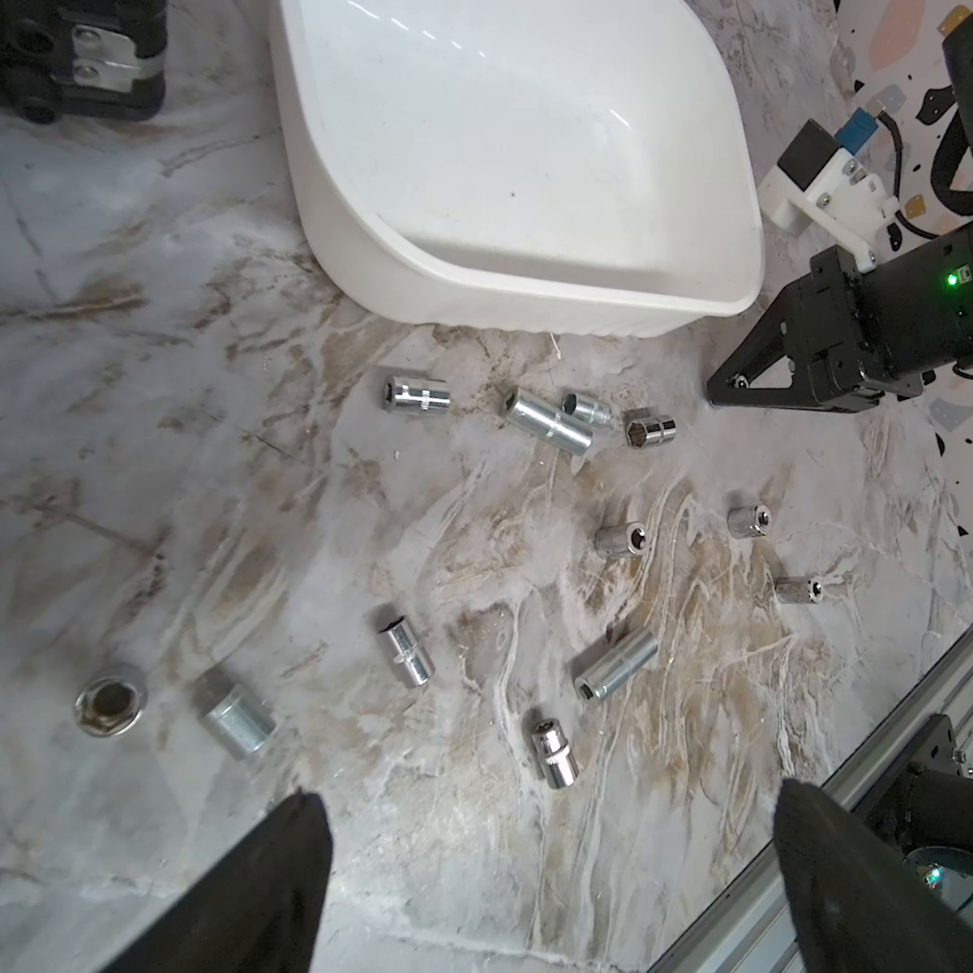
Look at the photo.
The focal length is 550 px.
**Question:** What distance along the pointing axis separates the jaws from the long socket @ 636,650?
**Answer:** 6.2 in

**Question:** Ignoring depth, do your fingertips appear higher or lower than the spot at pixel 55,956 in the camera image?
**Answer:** higher

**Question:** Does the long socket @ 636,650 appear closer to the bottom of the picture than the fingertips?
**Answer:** no

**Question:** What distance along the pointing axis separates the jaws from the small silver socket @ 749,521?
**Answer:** 9.7 in

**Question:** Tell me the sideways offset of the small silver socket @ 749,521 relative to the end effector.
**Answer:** right: 4.9 in

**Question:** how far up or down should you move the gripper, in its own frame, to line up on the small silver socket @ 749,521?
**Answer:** down: 3.1 in

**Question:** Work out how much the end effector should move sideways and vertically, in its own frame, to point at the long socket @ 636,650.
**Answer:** right: 1.7 in, down: 4.0 in

